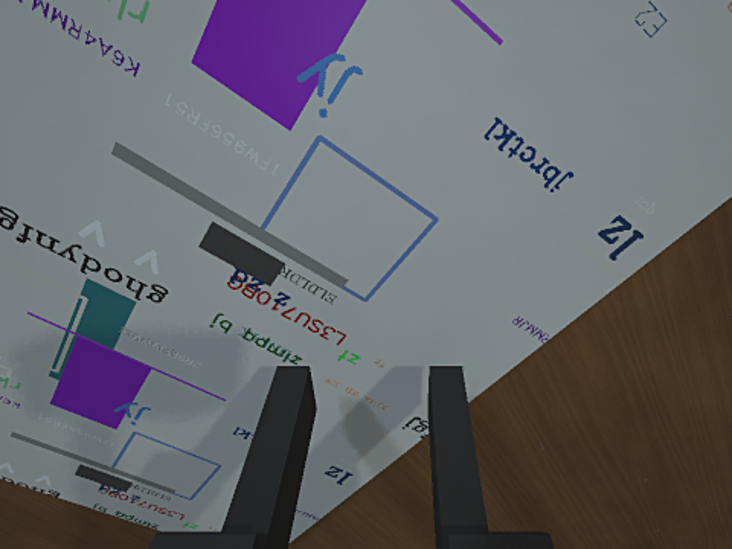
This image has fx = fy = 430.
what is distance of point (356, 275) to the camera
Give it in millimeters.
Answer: It's 127 mm away.
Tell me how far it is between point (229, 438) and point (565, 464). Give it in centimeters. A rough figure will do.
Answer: roughly 14 cm
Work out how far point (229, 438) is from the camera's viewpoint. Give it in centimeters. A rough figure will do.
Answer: It's roughly 18 cm from the lens.
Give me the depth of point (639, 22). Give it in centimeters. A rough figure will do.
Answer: I'd estimate 8 cm.
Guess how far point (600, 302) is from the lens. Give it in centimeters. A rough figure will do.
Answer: Looks like 12 cm.
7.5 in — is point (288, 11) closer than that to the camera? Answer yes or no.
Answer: yes
